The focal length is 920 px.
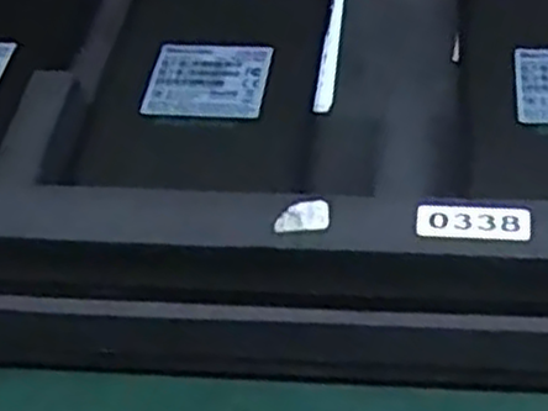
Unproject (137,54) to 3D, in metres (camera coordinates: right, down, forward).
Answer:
(-0.048, -0.053, 0.331)

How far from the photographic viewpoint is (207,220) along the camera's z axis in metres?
0.26

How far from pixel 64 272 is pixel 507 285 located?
0.13m

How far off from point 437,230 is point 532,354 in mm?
63

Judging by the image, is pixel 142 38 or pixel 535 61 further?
pixel 142 38

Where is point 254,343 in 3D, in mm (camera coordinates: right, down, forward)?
(-6, 43, 289)

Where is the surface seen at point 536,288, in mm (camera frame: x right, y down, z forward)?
(79, 25, 272)

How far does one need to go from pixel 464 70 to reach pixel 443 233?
0.09 m

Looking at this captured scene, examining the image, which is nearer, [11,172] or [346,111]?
[11,172]

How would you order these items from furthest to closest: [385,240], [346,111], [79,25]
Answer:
1. [79,25]
2. [346,111]
3. [385,240]

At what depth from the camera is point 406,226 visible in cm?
25.1

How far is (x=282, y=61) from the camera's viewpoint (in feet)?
1.07

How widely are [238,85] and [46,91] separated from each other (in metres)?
0.06

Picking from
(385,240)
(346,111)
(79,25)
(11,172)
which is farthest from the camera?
(79,25)

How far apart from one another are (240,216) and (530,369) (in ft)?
0.34

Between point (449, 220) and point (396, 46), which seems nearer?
point (449, 220)

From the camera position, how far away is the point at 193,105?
0.31 m

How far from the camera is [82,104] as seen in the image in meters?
0.31

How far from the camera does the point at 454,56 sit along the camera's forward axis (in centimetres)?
32.2

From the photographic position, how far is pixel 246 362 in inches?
11.60

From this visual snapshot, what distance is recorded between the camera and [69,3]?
36.7 centimetres

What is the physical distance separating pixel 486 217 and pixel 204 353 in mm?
103

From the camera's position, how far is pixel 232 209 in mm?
261
